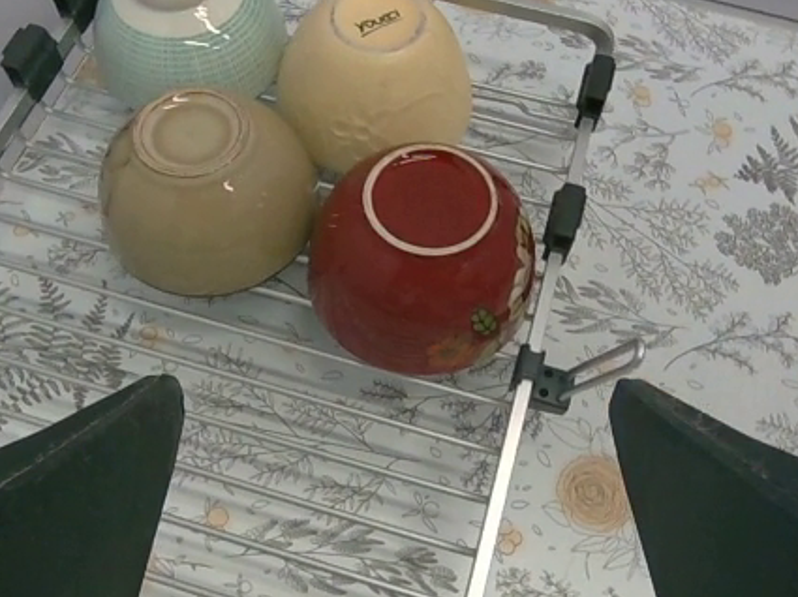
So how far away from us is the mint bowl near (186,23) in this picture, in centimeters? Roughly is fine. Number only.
38
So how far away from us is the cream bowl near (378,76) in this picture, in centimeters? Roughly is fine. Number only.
36
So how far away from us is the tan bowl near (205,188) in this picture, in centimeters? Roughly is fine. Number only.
33
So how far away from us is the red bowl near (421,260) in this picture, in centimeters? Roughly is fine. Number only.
31
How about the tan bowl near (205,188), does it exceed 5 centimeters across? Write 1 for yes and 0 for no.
1
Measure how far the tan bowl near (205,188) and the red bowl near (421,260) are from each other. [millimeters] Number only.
103
